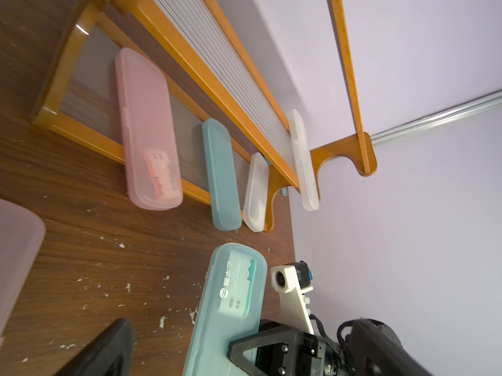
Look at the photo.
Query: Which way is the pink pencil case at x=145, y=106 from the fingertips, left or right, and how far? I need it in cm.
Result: left: 14.9 cm
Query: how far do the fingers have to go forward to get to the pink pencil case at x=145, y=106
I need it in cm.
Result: roughly 26.7 cm
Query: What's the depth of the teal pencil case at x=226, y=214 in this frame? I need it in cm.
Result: roughly 41.0 cm
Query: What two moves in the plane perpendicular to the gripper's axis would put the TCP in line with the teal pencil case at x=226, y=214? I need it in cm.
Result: left: 4.3 cm, down: 11.5 cm
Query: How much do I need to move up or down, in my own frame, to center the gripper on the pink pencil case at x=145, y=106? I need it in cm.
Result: up: 6.8 cm
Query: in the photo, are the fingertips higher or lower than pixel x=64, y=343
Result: higher
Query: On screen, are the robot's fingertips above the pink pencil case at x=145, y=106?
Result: no
